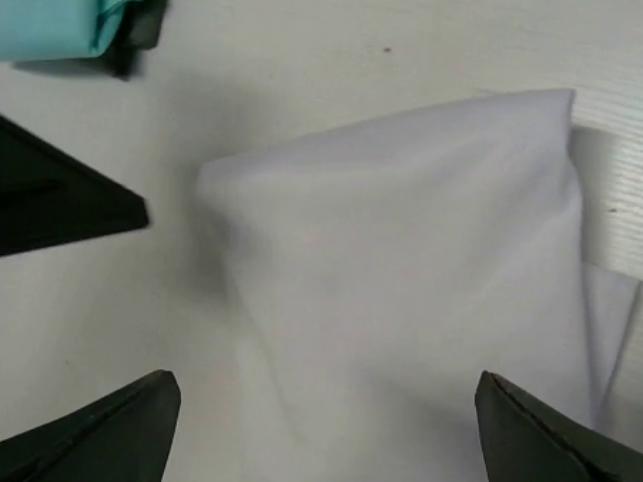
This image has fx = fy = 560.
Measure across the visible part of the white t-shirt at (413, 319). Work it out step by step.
True span ~ 21.2 cm
Edges: (236, 347), (637, 284)
Span in the image = sqrt((637 - 236)**2 + (347 - 284)**2) = 406 px
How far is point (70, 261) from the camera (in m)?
0.52
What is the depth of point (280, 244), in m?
0.29
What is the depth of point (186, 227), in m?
0.42
